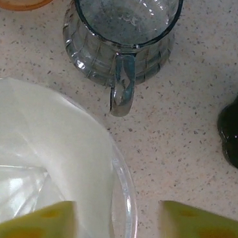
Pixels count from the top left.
the filter at <3, 149> side-to-side offset: left by 117 millimetres
distance from camera to the filter at <3, 149>: 263 millimetres
